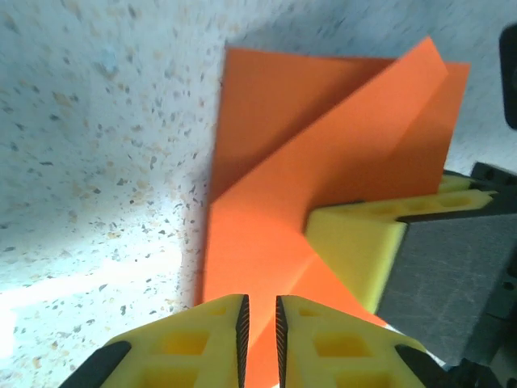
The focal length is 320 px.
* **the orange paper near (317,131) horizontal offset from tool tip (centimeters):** right: 2
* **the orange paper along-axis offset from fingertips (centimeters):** 5
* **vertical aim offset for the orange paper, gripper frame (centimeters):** up: 4
